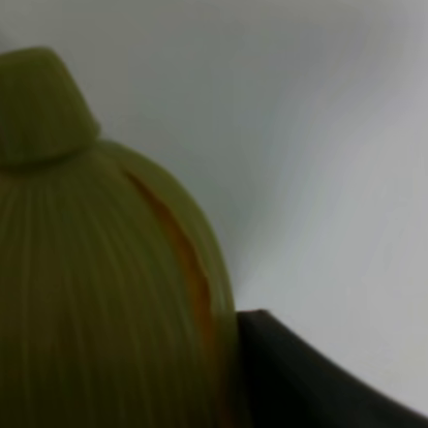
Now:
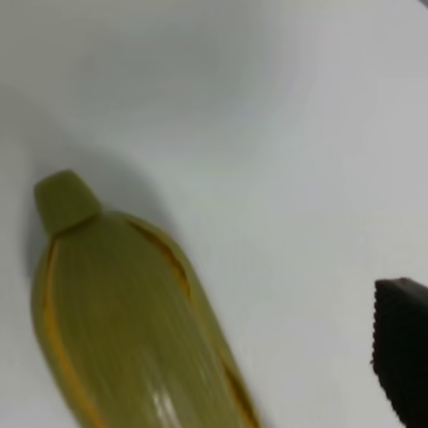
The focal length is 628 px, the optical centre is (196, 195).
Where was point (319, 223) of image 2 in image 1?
[396, 162]
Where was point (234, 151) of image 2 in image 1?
[309, 33]
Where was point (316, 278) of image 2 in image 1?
[373, 234]
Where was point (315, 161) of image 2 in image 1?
[414, 74]
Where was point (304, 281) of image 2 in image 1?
[356, 235]
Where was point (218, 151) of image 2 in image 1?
[288, 28]
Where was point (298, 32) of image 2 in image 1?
out of view
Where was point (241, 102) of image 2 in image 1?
out of view
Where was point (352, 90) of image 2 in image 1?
out of view
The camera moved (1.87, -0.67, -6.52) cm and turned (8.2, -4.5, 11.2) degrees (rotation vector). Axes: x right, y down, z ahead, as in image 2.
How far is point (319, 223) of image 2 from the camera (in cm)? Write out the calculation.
In image 1: (396, 162)
Lens distortion: small
Corrected for the turn = (396, 162) rotated by (-8.2, 4.5, -11.2) degrees = (449, 208)
Disparity in x = 449 - 319 = 130 px
Pixels from centre = 449 - 196 = 253 px
Depth = (focal length * move right - pixels from centre * move ahead) / disparity = (628 * 1.87 - 253 * (-6.52)) / 130 = (1174.36 - (-1649.56)) / 130 = 2823.92 / 130 = 21.7 cm
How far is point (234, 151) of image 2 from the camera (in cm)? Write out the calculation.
In image 1: (309, 33)
Lens distortion: small
Corrected for the turn = (309, 33) rotated by (-8.2, 4.5, -11.2) degrees = (332, 101)
Disparity in x = 332 - 234 = 98 px
Pixels from centre = 332 - 196 = 136 px
Depth = (focal length * move right - pixels from centre * move ahead) / disparity = (628 * 1.87 - 136 * (-6.52)) / 98 = (1174.36 - (-886.72)) / 98 = 2061.08 / 98 = 21.0 cm
